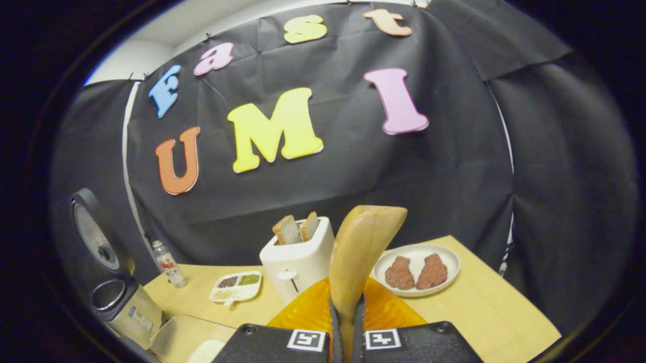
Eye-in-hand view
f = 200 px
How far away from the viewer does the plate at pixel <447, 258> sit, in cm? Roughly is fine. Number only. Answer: 37
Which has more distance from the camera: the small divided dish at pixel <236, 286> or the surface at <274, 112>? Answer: surface at <274, 112>
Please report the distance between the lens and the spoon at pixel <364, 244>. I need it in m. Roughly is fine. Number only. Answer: 0.09
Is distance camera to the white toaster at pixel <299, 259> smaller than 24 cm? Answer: No.
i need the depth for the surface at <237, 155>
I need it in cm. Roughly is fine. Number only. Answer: 71
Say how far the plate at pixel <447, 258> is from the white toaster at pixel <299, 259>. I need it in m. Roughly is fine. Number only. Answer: 0.35
